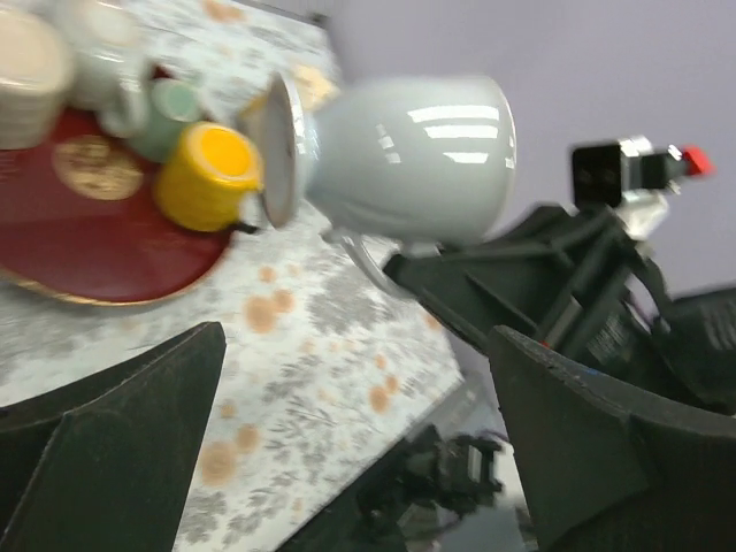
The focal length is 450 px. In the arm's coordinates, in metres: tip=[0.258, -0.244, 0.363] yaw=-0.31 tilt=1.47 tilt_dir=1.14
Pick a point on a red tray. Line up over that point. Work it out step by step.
Red tray: at (73, 246)
Going straight down, the gripper lands at: (43, 453)
Offset right in the image ≈ -0.036 m, after correcting for the viewing angle (in raw pixels, the point is right of the landing spot)
Offset up in the image ≈ 0.173 m
Image right, in the arm's axes = (cos(yaw), sin(yaw)) = (cos(-0.31), sin(-0.31)) = (0.952, -0.305)
Image up, in the arm's axes = (-sin(yaw), cos(yaw)) = (0.305, 0.952)
Move = offset right · image right + offset up · image up = -0.036 · (0.952, -0.305) + 0.173 · (0.305, 0.952) = (0.018, 0.176) m
Goal = tip + move = (0.258, -0.244) + (0.018, 0.176) = (0.276, -0.068) m
Distance to move = √(0.018² + 0.176²) = 0.177 m
Lined up to begin with (within 0.02 m)? 0.177 ≥ 0.02, so no
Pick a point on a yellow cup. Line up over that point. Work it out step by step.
Yellow cup: at (213, 167)
Going straight down, the gripper lands at: (43, 453)
Offset right in the image ≈ 0.036 m
Offset up in the image ≈ 0.256 m
Image right, in the arm's axes = (cos(yaw), sin(yaw)) = (cos(-0.31), sin(-0.31)) = (0.952, -0.305)
Image up, in the arm's axes = (-sin(yaw), cos(yaw)) = (0.305, 0.952)
Move = offset right · image right + offset up · image up = 0.036 · (0.952, -0.305) + 0.256 · (0.305, 0.952) = (0.112, 0.233) m
Goal = tip + move = (0.258, -0.244) + (0.112, 0.233) = (0.370, -0.011) m
Distance to move = √(0.112² + 0.233²) = 0.259 m
Lined up to begin with (within 0.02 m)? 0.259 ≥ 0.02, so no
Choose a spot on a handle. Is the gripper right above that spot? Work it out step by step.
Handle: at (123, 117)
Going straight down, the gripper lands at: (43, 453)
Offset right in the image ≈ -0.043 m, after correcting for the viewing angle (in raw pixels, the point is right of the landing spot)
Offset up in the image ≈ 0.303 m
Image right, in the arm's axes = (cos(yaw), sin(yaw)) = (cos(-0.31), sin(-0.31)) = (0.952, -0.305)
Image up, in the arm's axes = (-sin(yaw), cos(yaw)) = (0.305, 0.952)
Move = offset right · image right + offset up · image up = -0.043 · (0.952, -0.305) + 0.303 · (0.305, 0.952) = (0.051, 0.302) m
Goal = tip + move = (0.258, -0.244) + (0.051, 0.302) = (0.309, 0.058) m
Distance to move = √(0.051² + 0.302²) = 0.306 m
Lined up (within 0.02 m)? 0.306 ≥ 0.02, so no
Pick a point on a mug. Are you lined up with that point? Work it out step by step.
Mug: at (173, 98)
Going straight down, the gripper lands at: (43, 453)
Offset right in the image ≈ -0.013 m, after correcting for the viewing angle (in raw pixels, the point is right of the landing spot)
Offset up in the image ≈ 0.334 m
Image right, in the arm's axes = (cos(yaw), sin(yaw)) = (cos(-0.31), sin(-0.31)) = (0.952, -0.305)
Image up, in the arm's axes = (-sin(yaw), cos(yaw)) = (0.305, 0.952)
Move = offset right · image right + offset up · image up = -0.013 · (0.952, -0.305) + 0.334 · (0.305, 0.952) = (0.089, 0.322) m
Goal = tip + move = (0.258, -0.244) + (0.089, 0.322) = (0.347, 0.078) m
Distance to move = √(0.089² + 0.322²) = 0.334 m
Lined up (within 0.02 m)? 0.334 ≥ 0.02, so no
